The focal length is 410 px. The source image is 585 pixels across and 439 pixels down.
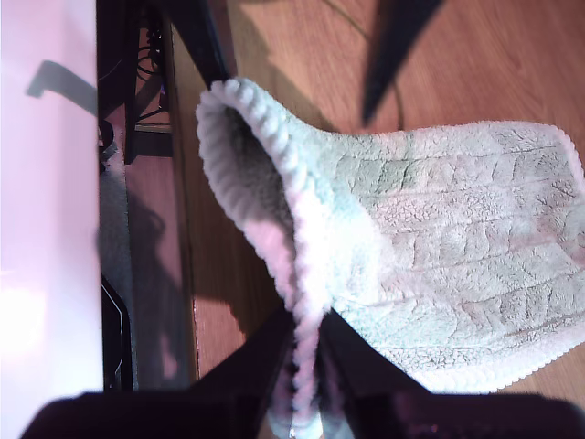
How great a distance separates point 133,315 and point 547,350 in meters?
0.760

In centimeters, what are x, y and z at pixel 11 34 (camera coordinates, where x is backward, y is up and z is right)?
(-17.9, 8.2, -12.5)

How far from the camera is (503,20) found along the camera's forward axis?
1.199ft

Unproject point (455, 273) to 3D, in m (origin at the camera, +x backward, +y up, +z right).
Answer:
(-0.214, -0.026, 0.081)

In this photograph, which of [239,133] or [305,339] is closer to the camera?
[305,339]

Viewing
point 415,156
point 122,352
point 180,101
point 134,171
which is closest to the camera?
point 180,101

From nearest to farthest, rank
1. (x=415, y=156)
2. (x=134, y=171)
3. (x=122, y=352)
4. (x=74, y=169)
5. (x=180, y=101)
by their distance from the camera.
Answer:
(x=74, y=169) → (x=180, y=101) → (x=415, y=156) → (x=122, y=352) → (x=134, y=171)

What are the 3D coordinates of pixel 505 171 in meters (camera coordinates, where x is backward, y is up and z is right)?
(-0.253, 0.031, 0.126)

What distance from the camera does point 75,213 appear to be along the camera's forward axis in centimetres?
16.2

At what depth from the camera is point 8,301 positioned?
142mm

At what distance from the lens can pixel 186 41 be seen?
0.125 meters

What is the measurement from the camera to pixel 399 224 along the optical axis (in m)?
0.212

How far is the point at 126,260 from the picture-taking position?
2.785 ft

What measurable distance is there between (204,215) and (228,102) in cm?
6.9

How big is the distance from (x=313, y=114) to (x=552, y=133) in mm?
157

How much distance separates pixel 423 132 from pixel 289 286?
16.2 centimetres

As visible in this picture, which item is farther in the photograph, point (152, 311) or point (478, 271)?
point (152, 311)

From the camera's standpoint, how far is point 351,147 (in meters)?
0.211

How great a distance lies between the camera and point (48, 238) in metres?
0.155

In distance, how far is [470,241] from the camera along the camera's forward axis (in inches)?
8.91

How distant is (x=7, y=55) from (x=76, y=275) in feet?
0.334

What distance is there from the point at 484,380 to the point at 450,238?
71 millimetres
